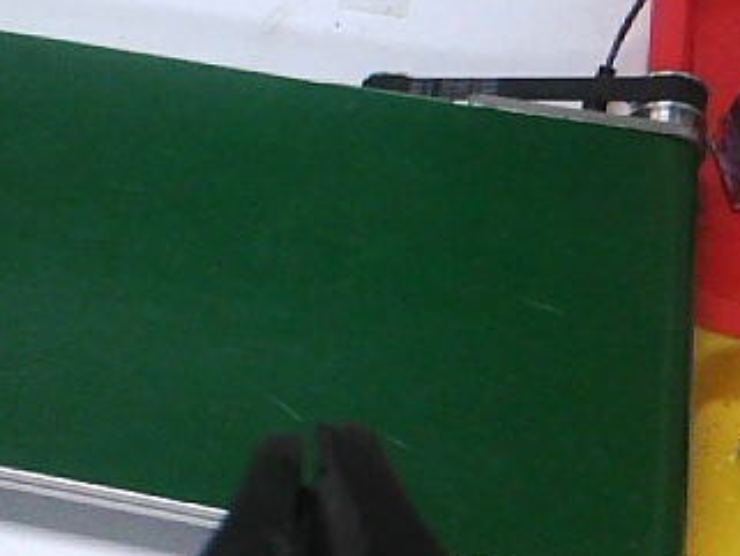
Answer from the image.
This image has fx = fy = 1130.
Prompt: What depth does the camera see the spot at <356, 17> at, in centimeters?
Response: ~48.0 cm

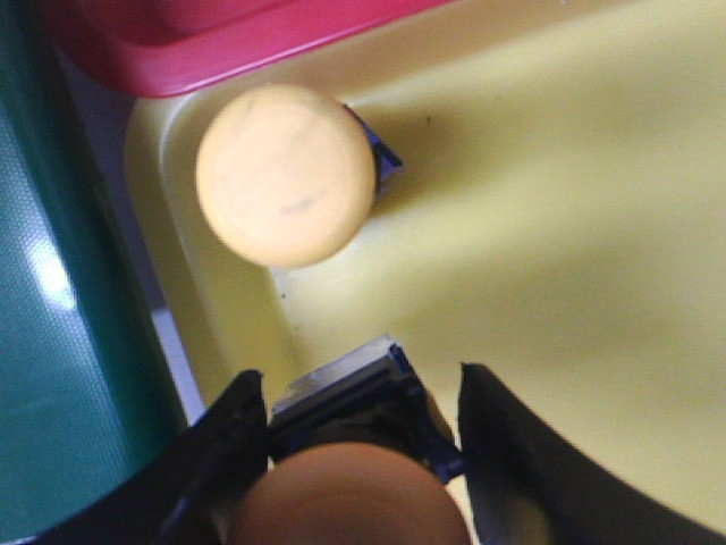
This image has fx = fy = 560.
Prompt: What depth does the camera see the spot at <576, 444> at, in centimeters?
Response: ~19.6 cm

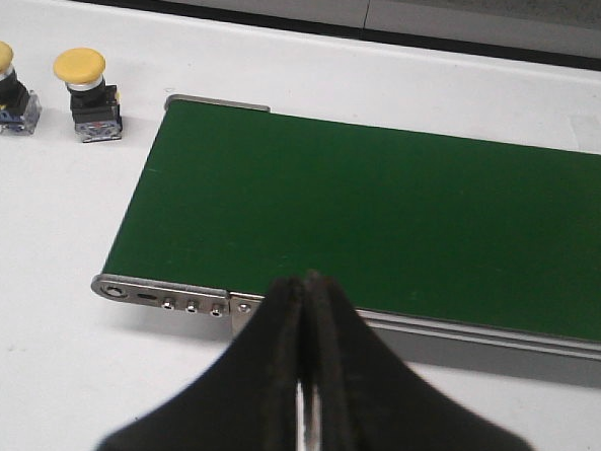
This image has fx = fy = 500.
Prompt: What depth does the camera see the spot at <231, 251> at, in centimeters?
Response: ~30.9 cm

